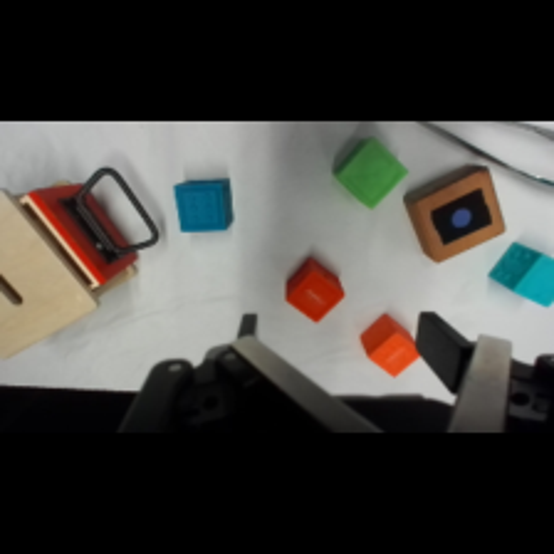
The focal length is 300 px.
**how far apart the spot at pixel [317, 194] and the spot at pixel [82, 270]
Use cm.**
29.3

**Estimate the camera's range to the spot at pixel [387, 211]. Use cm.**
39.0

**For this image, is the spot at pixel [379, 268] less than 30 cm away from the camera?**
no

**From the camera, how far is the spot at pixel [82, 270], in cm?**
33.6

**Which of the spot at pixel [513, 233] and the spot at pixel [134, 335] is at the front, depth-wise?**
spot at pixel [513, 233]

